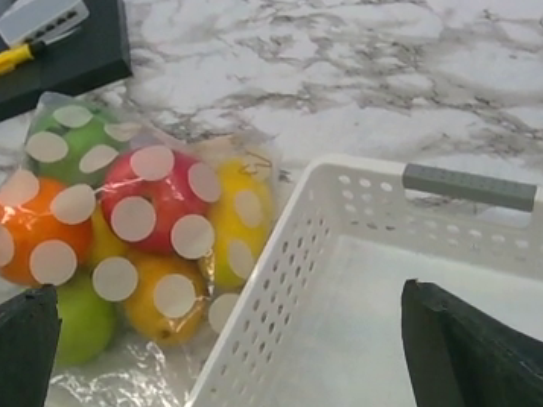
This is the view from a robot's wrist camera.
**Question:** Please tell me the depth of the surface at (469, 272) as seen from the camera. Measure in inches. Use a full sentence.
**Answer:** The camera sees the surface at (469, 272) at a depth of 16.6 inches.

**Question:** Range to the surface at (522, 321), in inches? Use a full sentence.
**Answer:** Seen from the camera, the surface at (522, 321) lies at a depth of 15.4 inches.

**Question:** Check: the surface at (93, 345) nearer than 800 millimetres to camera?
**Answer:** yes

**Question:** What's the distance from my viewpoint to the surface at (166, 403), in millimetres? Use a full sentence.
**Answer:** The distance between the lens and the surface at (166, 403) is 420 millimetres.

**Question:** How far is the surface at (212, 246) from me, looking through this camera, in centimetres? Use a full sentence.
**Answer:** Looking through the camera, the surface at (212, 246) is about 40.4 centimetres away.

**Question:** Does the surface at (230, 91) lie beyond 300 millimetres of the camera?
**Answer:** yes

